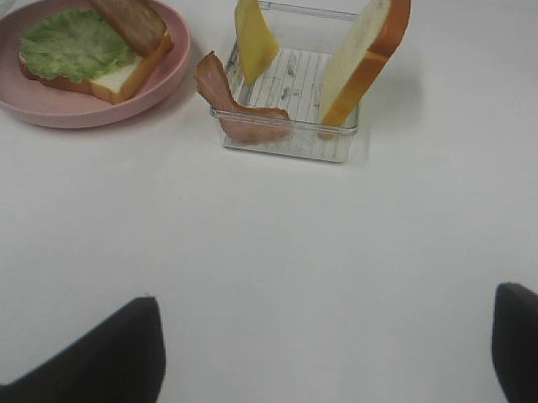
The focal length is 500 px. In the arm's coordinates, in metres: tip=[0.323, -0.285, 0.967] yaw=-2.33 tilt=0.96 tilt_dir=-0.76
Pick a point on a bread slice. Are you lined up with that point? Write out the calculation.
Bread slice: pixel (375, 34)
Going straight down, the gripper lands: below the picture
Gap right in the picture: about 0.052 m
Gap up in the picture: about 0.301 m
Picture right, in the arm's axes = (cos(yaw), sin(yaw)) = (cos(-2.33), sin(-2.33)) = (-0.688, -0.725)
Picture up, in the arm's axes = (-sin(yaw), cos(yaw)) = (0.725, -0.688)
Move = gap right * picture right + gap up * picture up = 0.052 * (-0.688, -0.725) + 0.301 * (0.725, -0.688) = (0.182, -0.245) m
New position = tip + move = (0.323, -0.285) + (0.182, -0.245) = (0.505, -0.530) m
Length of the move = sqrt(0.182^2 + (-0.245)^2) = 0.305 m
Lined up (within 0.02 m)? 0.305 >= 0.02, so no
